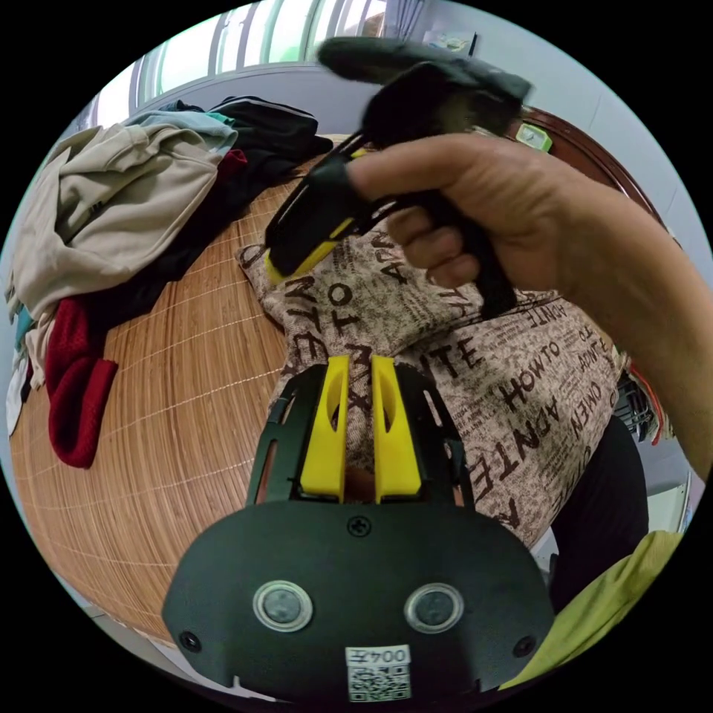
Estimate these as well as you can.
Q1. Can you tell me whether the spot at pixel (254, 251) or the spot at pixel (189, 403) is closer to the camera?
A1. the spot at pixel (189, 403)

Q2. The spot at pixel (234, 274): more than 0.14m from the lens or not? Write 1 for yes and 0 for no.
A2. 1

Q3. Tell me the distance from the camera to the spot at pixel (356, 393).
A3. 0.250m

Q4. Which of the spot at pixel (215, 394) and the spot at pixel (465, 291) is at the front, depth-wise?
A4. the spot at pixel (215, 394)

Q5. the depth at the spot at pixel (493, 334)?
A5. 0.330m

